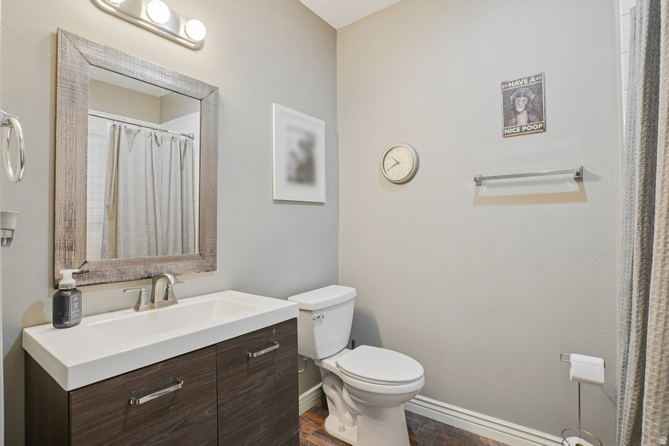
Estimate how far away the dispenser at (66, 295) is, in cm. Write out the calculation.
Edge pixels: (66, 269), (66, 328)
Physical size ≈ 19.7 cm
Size in the image = 328 - 269 = 59 px
Focal length ≈ 320 px
Depth = focal length · physical size / size in the image = 320 · 19.7 / 59 = 106.8 cm
